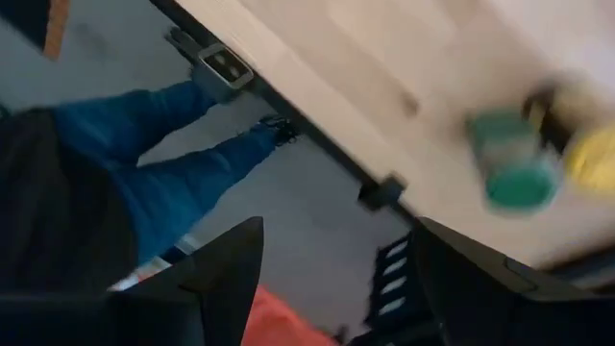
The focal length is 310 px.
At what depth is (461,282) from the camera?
7.5cm

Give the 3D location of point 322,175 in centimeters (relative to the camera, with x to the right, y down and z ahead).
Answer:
(5.9, 0.2, 127.6)

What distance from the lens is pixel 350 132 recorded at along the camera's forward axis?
1.114 ft

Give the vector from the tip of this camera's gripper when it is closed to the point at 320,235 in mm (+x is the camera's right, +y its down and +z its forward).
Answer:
(49, 273, 1377)

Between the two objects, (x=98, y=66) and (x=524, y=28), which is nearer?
(x=524, y=28)

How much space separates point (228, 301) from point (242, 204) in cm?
147.0

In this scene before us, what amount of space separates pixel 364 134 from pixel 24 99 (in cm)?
207.2

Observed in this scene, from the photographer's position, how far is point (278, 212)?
1.474m

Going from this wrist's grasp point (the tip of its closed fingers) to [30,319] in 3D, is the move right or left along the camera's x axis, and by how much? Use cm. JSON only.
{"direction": "left", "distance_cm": 4.3}

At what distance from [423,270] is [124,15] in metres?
1.492

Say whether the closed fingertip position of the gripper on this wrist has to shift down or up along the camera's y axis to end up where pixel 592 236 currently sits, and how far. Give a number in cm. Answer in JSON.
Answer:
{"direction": "down", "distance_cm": 4.8}

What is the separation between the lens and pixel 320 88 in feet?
1.055

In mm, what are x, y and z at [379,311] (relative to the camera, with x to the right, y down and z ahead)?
(121, 234, 529)

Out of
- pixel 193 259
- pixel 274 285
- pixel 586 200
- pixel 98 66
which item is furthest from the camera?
pixel 274 285

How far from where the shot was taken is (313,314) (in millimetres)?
1889

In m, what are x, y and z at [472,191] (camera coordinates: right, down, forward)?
(0.181, 0.019, 0.341)

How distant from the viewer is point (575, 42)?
0.245 metres

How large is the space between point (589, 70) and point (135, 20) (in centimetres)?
141.7

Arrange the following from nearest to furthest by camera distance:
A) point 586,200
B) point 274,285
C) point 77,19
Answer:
point 586,200, point 77,19, point 274,285

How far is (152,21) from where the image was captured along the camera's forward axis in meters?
1.189

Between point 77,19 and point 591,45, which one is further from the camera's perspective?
point 77,19

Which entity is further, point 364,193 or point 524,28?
point 364,193

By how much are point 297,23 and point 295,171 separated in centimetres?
101.8

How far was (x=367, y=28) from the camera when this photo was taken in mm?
278

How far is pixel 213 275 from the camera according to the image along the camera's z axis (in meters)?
0.064

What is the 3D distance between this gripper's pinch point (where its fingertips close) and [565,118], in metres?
0.210

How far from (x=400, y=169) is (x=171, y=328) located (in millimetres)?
329
